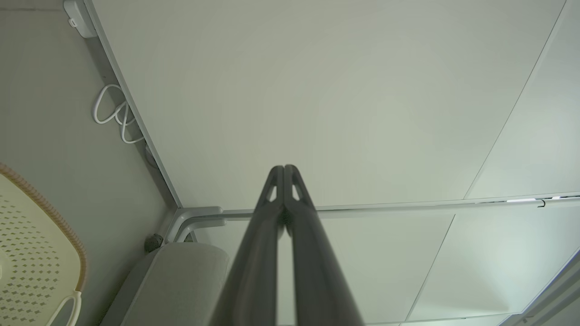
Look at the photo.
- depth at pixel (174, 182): 83.7 cm.
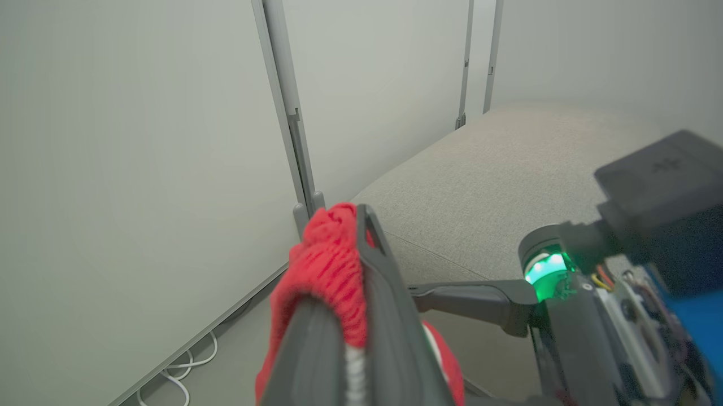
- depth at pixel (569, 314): 11.0 cm.
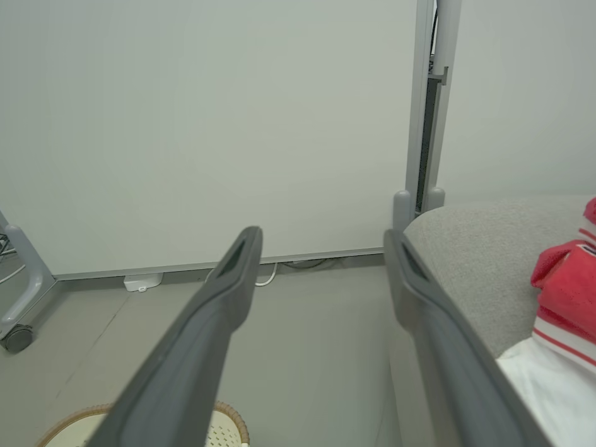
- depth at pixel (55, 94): 61.0 cm.
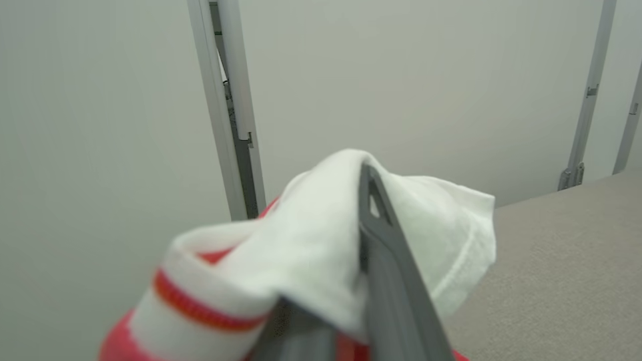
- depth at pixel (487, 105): 81.5 cm.
